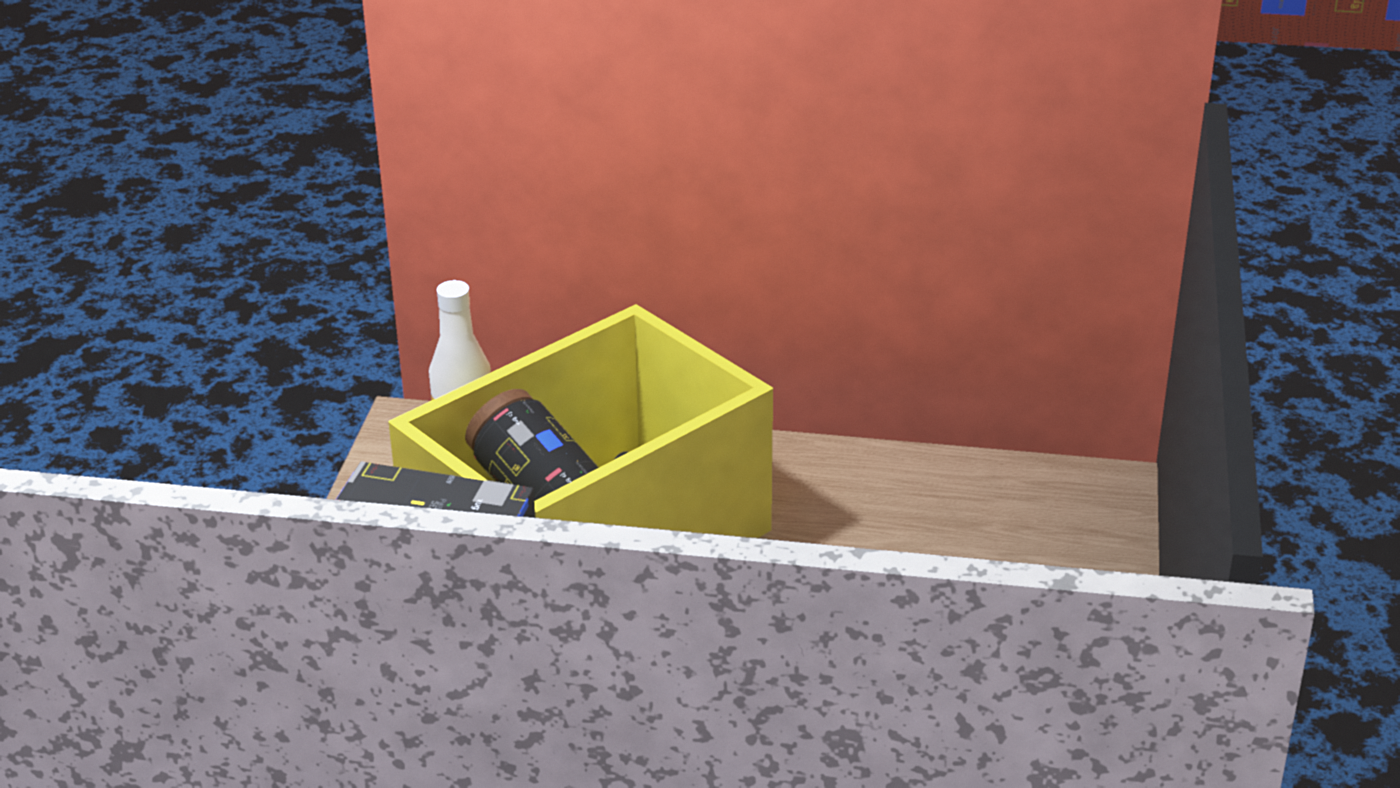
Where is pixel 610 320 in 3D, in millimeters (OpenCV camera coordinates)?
(-88, -73, 2175)

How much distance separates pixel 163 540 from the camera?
1.29 m

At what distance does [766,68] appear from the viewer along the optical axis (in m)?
2.21

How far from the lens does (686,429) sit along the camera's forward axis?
2.02 meters

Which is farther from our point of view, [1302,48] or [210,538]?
[1302,48]

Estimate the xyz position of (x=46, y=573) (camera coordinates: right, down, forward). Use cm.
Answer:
(-39.2, 10.8, 132.0)

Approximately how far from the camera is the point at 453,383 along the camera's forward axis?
7.015ft

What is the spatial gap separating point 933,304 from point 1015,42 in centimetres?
31.5

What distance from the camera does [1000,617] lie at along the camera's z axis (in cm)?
122.3

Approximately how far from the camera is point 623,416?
2.24 metres

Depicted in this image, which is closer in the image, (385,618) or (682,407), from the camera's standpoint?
(385,618)

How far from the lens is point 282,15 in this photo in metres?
4.98

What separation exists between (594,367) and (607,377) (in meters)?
0.03

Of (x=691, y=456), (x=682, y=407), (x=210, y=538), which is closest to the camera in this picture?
(x=210, y=538)

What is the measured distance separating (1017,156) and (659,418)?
448 mm

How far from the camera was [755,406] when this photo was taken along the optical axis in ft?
6.79

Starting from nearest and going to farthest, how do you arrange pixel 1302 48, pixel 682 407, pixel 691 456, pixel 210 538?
pixel 210 538 → pixel 691 456 → pixel 682 407 → pixel 1302 48

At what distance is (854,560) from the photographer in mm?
1228

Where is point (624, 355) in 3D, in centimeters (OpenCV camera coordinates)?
(-7.5, -3.8, 220.1)

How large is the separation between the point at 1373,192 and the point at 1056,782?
323.9 centimetres

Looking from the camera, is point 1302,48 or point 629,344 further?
point 1302,48

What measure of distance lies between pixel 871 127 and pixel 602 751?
104.8cm

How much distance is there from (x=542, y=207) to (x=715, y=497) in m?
0.43
